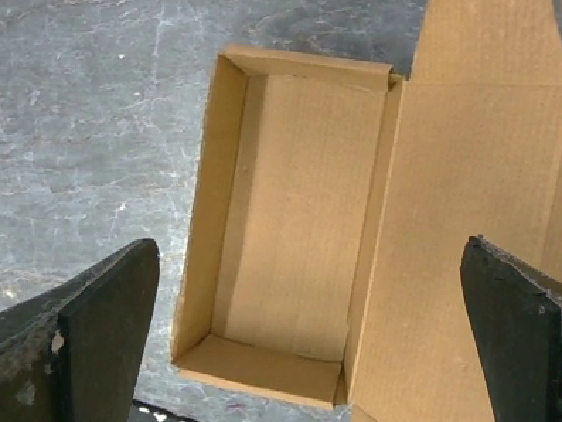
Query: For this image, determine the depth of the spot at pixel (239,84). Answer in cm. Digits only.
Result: 32.7
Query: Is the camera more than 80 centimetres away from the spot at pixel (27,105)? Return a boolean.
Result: False
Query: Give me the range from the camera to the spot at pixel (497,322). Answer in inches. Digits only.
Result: 4.8
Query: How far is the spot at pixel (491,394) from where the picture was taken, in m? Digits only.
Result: 0.126
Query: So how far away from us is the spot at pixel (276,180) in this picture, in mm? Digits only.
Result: 343
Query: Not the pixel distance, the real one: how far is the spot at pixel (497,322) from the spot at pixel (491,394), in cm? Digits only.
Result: 1.8
